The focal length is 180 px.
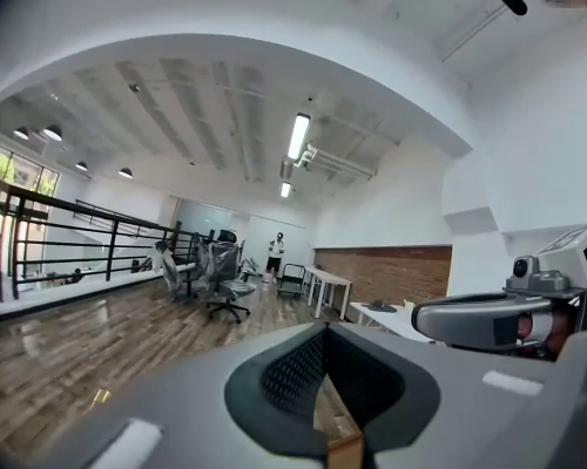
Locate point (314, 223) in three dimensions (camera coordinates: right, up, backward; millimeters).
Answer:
(666, 371, -5785)

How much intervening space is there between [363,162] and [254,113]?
2315mm

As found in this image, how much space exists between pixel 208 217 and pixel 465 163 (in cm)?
635.5

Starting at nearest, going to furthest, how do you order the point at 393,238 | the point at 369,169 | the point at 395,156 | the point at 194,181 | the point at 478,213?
the point at 478,213 < the point at 393,238 < the point at 395,156 < the point at 369,169 < the point at 194,181

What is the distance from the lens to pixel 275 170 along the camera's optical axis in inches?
207.21

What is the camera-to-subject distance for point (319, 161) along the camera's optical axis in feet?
10.554

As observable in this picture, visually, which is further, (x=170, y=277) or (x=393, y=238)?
(x=170, y=277)

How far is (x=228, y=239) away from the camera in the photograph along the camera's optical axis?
273.4 cm

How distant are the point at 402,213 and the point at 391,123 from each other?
1350mm

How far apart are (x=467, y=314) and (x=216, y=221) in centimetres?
632.2

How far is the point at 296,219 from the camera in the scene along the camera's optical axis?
5.784 meters

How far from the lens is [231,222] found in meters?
5.849

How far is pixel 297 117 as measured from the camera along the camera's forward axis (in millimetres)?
2166

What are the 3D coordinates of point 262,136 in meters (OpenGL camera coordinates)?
(-0.752, 2.202, -3.766)

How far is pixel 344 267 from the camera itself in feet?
11.923

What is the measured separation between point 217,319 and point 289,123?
346.8cm

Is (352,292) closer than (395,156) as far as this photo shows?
No

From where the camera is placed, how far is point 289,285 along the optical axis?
4.637 meters

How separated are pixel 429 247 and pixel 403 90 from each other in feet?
5.030

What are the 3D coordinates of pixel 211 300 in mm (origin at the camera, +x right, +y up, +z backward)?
(-1394, -1096, -2828)

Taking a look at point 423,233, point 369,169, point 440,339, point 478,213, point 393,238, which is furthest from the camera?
point 369,169

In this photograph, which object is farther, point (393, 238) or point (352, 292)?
point (352, 292)

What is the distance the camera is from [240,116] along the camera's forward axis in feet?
10.368
